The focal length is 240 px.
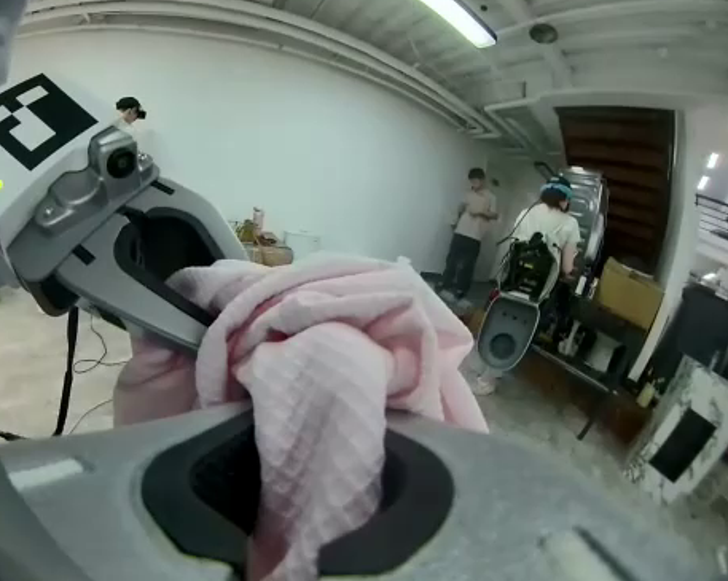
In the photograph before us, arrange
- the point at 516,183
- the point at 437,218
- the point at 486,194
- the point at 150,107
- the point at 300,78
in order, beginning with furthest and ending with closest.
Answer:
the point at 516,183 → the point at 437,218 → the point at 486,194 → the point at 300,78 → the point at 150,107

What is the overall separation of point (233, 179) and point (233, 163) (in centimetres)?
14.5

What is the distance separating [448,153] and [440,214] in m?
0.838

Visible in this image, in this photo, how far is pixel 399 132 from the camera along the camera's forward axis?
8.332 feet

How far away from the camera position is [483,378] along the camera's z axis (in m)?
1.916

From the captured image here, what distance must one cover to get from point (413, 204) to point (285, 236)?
1708mm

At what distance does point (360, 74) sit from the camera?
1.960 m

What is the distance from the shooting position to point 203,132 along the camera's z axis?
151.7cm

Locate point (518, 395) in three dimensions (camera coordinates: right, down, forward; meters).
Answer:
(1.253, 0.825, 1.790)

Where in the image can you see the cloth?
(327, 354)

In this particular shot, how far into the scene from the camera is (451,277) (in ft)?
11.156

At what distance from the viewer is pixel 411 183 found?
2889 mm

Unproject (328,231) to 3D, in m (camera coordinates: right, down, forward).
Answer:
(-0.362, -0.632, 2.520)

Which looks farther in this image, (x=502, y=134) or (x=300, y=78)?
(x=502, y=134)

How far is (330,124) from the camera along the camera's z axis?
2.098 metres

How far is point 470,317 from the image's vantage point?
108.41 inches

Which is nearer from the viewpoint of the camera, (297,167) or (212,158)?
(212,158)

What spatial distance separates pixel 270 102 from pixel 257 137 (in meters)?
0.362
